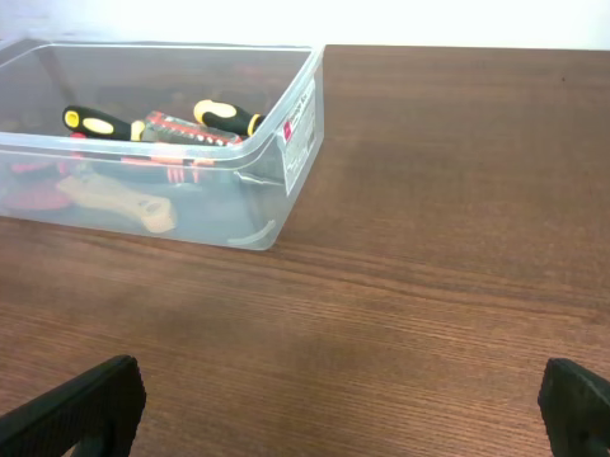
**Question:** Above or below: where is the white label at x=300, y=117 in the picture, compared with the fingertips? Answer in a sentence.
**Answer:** The white label at x=300, y=117 appears above the fingertips in the picture.

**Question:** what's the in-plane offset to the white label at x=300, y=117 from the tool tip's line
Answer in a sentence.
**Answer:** Go 0.032 meters to the left and 0.018 meters up.

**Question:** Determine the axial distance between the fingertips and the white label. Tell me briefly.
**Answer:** About 0.243 meters, forward only.

